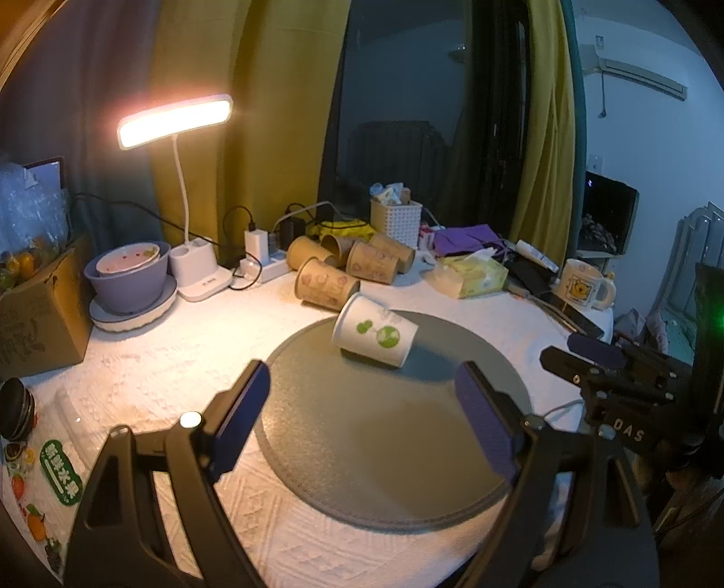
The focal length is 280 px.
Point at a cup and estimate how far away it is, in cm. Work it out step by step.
Location: (368, 329)
Opposite edges: (339, 315), (411, 348)
Apparent size = √((411 − 339)² + (348 − 315)²) = 79 px
Physical size ≈ 8.5 cm
Depth = focal length × physical size ÷ apparent size = 280 × 8.5 ÷ 79 = 30.1 cm
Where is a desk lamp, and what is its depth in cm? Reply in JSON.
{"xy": [199, 276], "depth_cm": 43.9}
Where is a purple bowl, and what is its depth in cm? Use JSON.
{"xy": [129, 292], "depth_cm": 30.2}
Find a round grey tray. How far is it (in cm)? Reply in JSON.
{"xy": [378, 446], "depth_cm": 22.2}
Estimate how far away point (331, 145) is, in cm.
58.9
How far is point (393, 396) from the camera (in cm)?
27.7
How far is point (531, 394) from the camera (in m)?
0.277
